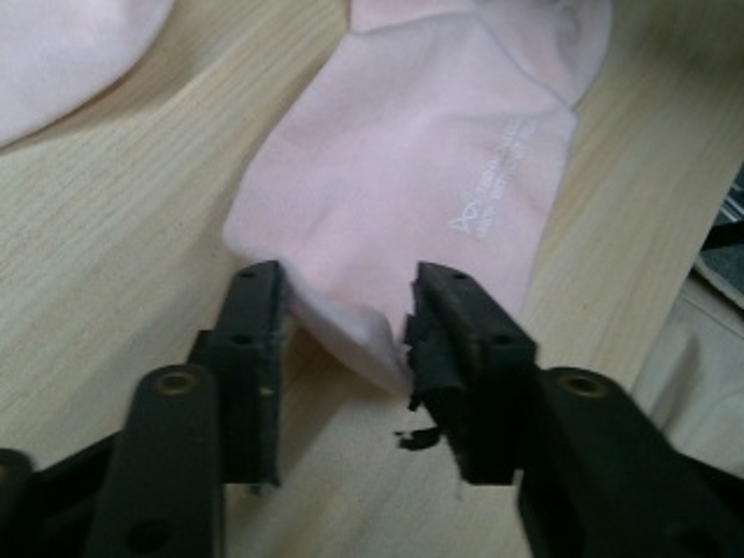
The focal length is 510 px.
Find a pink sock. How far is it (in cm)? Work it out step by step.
Pixel: (405, 170)
Endpoints: (279, 124), (549, 211)
Apparent size = sqrt((549 - 279)^2 + (211 - 124)^2) = 284 px
Real size: about 8.5 cm
Distance from the camera = focal length * real size / apparent size = 510 * 8.5 / 284 = 15.3 cm
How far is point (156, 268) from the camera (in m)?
0.125
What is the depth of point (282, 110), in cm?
14.4
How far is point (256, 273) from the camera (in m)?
0.096
